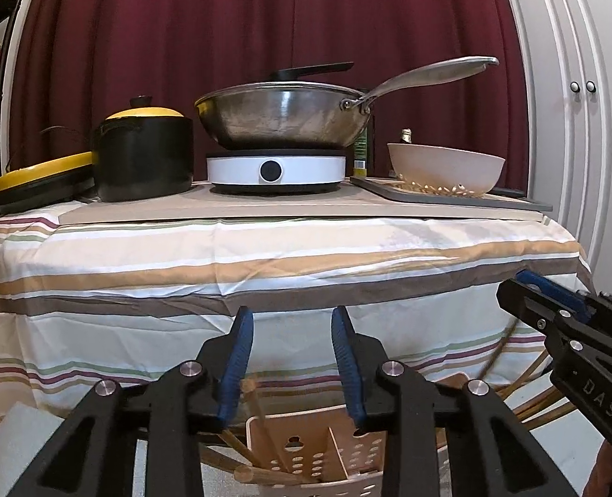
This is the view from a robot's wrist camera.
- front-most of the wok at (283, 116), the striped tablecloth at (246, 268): striped tablecloth
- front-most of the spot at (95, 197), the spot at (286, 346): spot at (286, 346)
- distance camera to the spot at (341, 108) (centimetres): 38.6
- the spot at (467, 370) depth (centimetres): 40.4
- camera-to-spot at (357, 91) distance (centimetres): 37.9
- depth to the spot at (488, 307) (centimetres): 37.1
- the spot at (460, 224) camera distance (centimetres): 38.5
